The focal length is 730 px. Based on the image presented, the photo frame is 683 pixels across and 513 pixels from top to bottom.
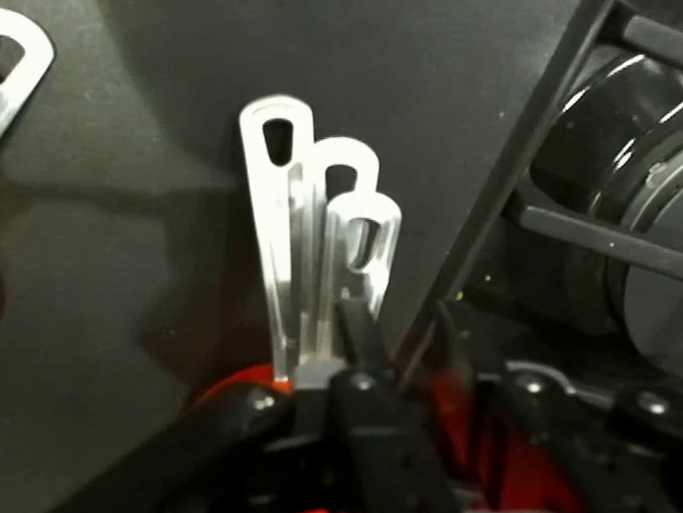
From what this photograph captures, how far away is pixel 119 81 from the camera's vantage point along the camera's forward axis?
7.91 inches

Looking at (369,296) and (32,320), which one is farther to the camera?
(32,320)

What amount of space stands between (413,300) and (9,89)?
140 millimetres

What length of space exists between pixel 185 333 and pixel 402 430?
147 mm

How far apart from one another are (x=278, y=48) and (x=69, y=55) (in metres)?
0.06

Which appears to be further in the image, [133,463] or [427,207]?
[427,207]

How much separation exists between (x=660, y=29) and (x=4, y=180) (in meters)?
0.19

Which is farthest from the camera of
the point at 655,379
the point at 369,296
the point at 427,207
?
the point at 655,379

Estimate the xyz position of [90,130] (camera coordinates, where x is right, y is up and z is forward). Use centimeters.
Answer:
(-7.3, 3.6, 20.6)

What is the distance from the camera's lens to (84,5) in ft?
0.63

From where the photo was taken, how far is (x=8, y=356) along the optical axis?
23.4cm

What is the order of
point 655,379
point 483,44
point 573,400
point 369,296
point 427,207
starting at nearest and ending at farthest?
point 573,400 → point 369,296 → point 483,44 → point 427,207 → point 655,379

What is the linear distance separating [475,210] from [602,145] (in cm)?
9.2

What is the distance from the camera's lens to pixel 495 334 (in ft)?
1.14

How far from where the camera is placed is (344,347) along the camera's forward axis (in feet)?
0.50

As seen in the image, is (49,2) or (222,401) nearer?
(222,401)

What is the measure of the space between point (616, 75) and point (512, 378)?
0.20 m

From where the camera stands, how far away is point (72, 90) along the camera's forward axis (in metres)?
0.20

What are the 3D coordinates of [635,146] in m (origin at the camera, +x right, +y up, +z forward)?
(0.114, 0.043, 0.297)

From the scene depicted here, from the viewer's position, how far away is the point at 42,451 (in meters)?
0.25

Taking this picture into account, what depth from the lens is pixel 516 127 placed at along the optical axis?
0.23 metres

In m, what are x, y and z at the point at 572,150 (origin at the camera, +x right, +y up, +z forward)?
(0.091, 0.042, 0.300)

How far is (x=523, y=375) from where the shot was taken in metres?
0.14
